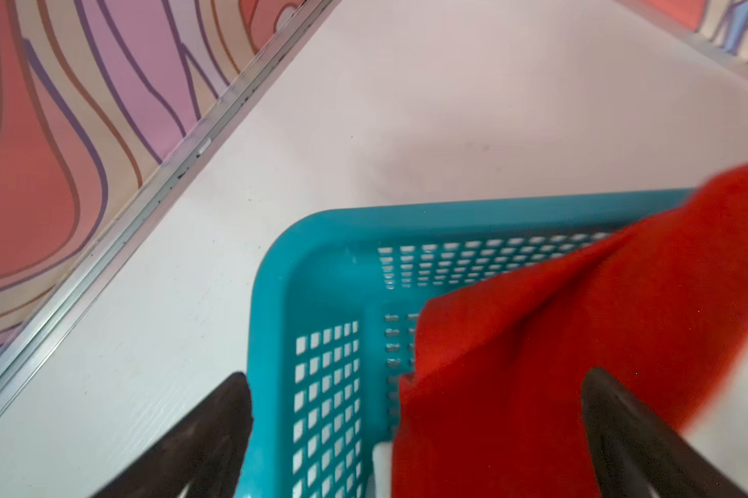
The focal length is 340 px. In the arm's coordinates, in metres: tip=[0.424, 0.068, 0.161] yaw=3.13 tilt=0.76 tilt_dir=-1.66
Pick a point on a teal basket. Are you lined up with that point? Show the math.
Teal basket: pixel (353, 270)
Going straight down, the gripper lands at: (393, 345)
Offset right in the picture ≈ -0.023 m
Offset up in the picture ≈ 0.040 m
Picture right, in the arm's axes = (cos(yaw), sin(yaw)) = (cos(3.13), sin(3.13)) = (-1.000, 0.012)
Picture up, in the arm's axes = (-sin(yaw), cos(yaw)) = (-0.012, -1.000)
Move = offset right × picture right + offset up × picture up = -0.023 × (-1.000, 0.012) + 0.040 × (-0.012, -1.000) = (0.023, -0.040) m
New position = tip + move = (0.424, 0.068) + (0.023, -0.040) = (0.447, 0.028) m
Distance to move = √(0.023² + (-0.040)²) = 0.046 m
Lined up (within 0.02 m)? 0.046 ≥ 0.02, so no
